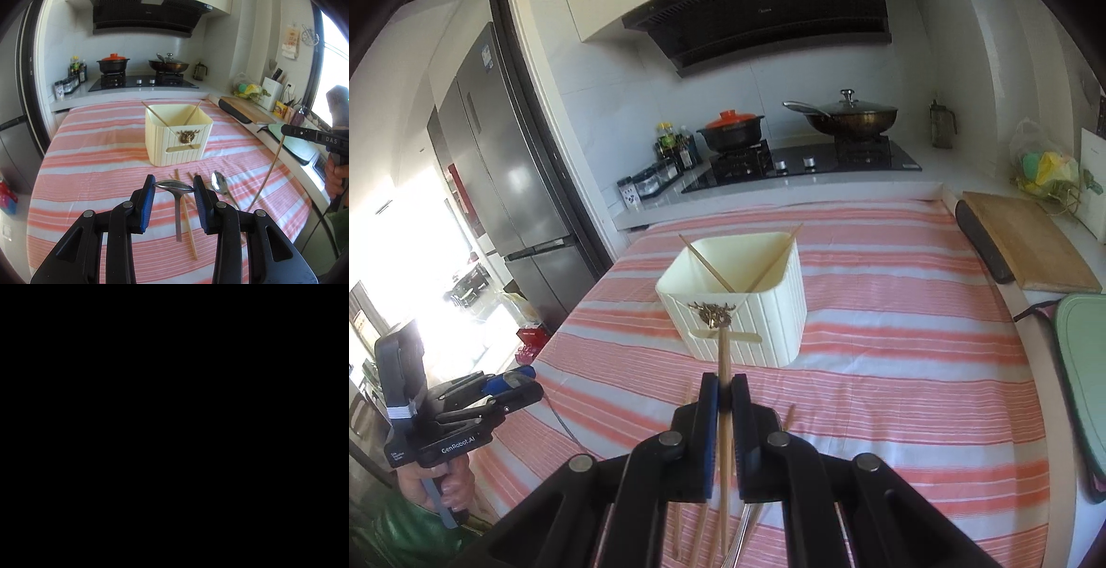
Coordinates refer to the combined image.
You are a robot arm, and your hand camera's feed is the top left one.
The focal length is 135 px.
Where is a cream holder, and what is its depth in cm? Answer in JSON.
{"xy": [178, 139], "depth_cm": 31.7}
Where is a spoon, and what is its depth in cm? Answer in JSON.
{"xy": [175, 192], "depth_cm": 11.4}
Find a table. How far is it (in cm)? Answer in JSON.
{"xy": [86, 153], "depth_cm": 34.9}
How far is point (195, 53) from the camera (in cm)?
114.6
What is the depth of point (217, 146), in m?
0.459
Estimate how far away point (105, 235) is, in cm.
19.4
